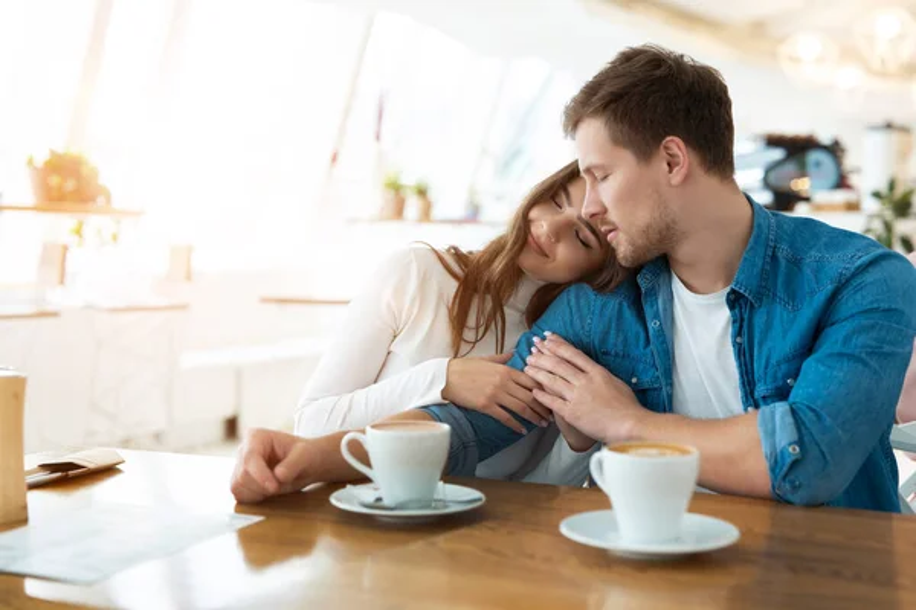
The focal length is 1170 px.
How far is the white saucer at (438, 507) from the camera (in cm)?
131.2
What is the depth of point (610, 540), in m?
1.146
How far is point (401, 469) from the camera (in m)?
1.271
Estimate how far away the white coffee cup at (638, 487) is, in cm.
110.5
